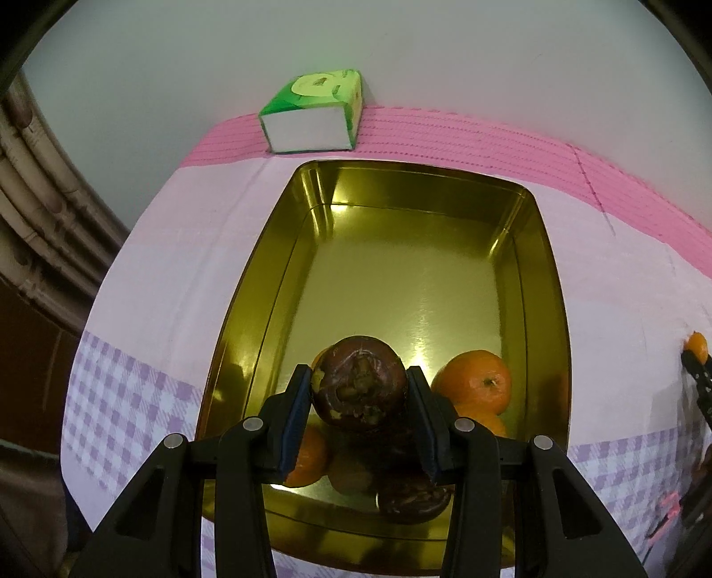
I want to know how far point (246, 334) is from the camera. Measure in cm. 15 cm
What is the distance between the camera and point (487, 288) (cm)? 18 cm
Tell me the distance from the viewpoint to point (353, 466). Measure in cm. 12 cm
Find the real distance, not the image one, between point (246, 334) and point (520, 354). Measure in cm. 17 cm
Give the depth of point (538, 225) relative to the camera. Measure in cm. 15 cm
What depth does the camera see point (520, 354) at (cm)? 15 cm
